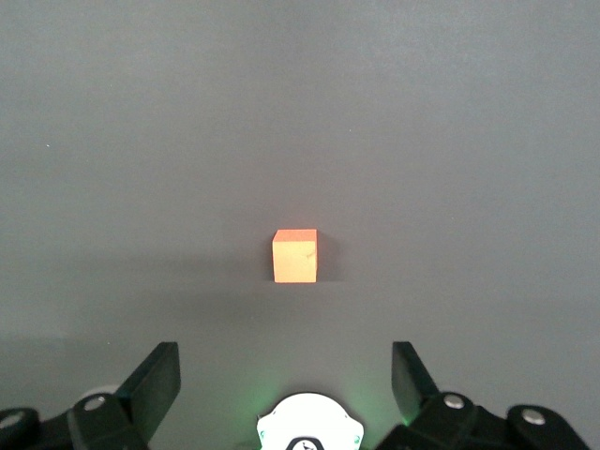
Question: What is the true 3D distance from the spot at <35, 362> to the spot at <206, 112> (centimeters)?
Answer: 56.2

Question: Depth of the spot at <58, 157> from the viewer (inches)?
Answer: 22.0

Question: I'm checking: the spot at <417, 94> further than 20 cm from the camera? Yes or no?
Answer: Yes.

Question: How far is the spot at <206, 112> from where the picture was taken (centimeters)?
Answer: 52.7

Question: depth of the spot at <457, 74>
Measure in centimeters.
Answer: 49.2

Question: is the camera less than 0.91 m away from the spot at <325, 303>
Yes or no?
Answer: Yes.

